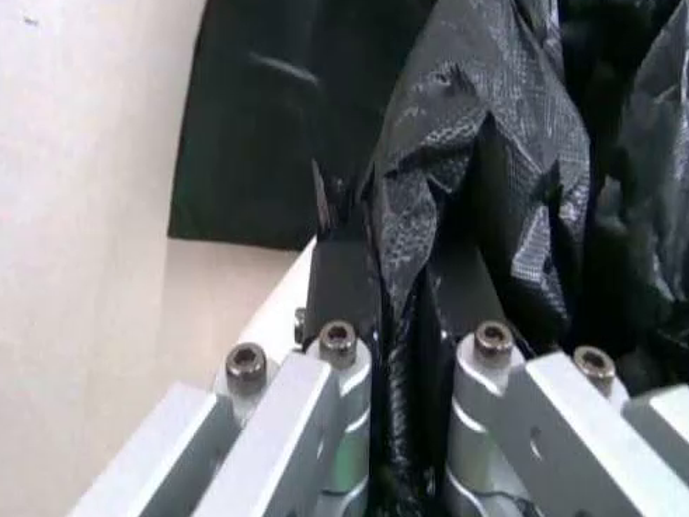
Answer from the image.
range offset the spot at [132, 345] behind the spot at [397, 219]: 315 millimeters.
range offset the spot at [357, 118] behind the bag near [518, 160]: 249 millimeters.
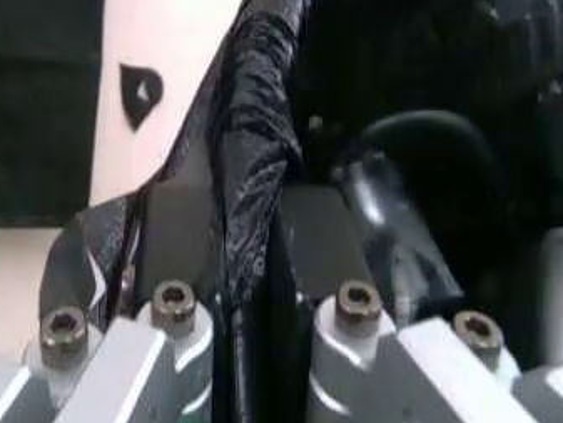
range offset the spot at [77, 87] behind the spot at [431, 49]: 231 millimeters.
range offset the spot at [96, 263] behind the spot at [319, 291]: 22 millimeters.
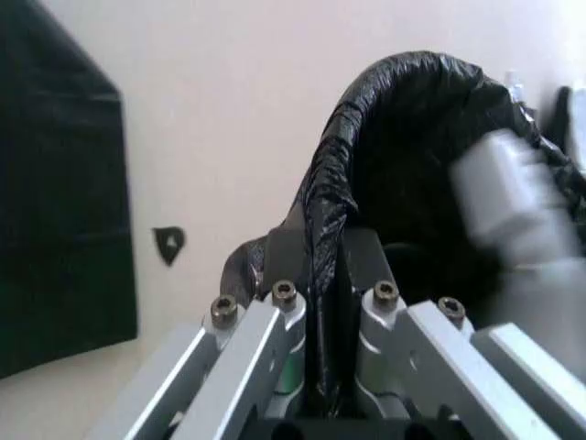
range offset the spot at [397, 45] behind the black garbage bag near [412, 165]: 529 millimeters.
